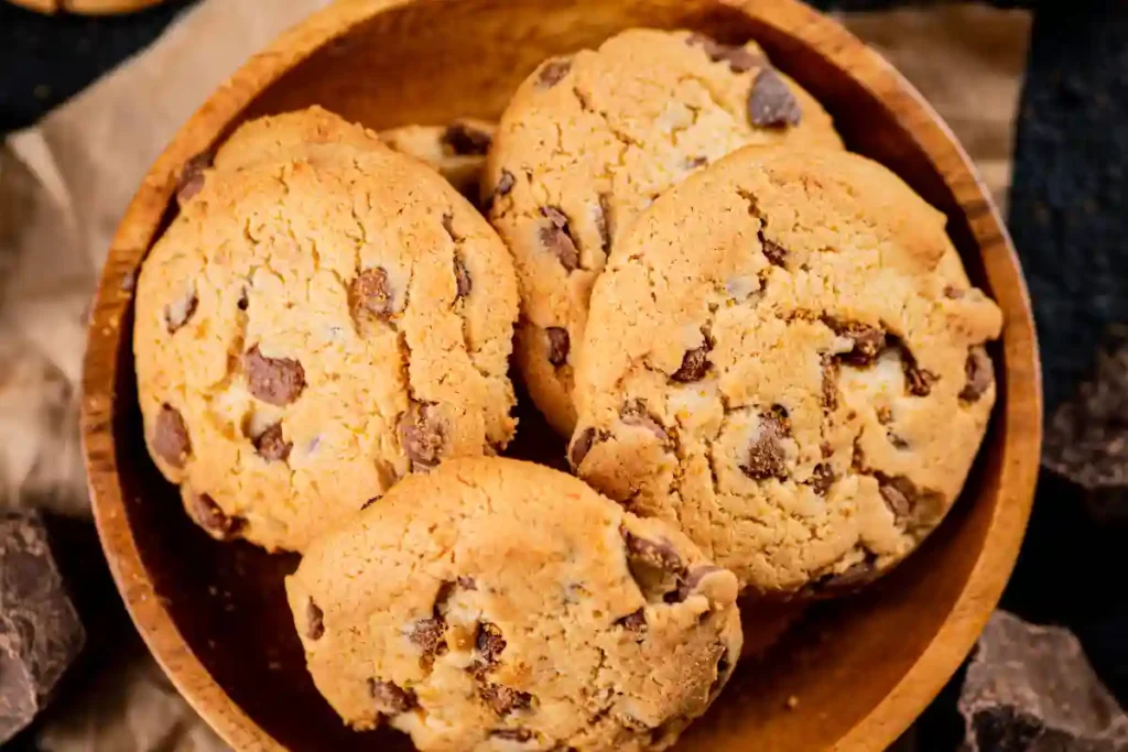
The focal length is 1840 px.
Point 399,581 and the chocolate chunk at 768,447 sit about 6 cm from each other.
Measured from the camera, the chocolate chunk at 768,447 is 28 cm away.
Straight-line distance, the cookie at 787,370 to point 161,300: 10 cm.
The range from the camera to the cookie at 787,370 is 28 cm.
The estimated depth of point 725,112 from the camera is 30 cm.
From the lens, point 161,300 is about 29 cm away.
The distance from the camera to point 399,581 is 27 cm.
